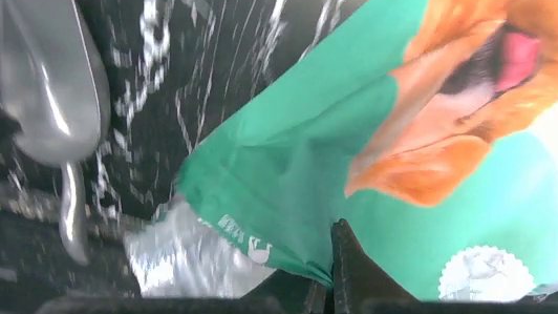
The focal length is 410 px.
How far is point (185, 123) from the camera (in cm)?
35.7
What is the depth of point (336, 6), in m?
0.32
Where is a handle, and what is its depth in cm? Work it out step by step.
Position in the image: (73, 202)
Edges: (68, 162), (75, 260)
Size in pixels = √((75 − 68)² + (260 − 162)²) = 98 px
Physical size ≈ 8.6 cm
Depth = focal length × physical size ÷ size in pixels = 410 × 8.6 ÷ 98 = 36.0 cm
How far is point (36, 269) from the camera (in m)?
0.42
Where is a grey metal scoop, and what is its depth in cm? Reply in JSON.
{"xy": [55, 88], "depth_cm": 33.9}
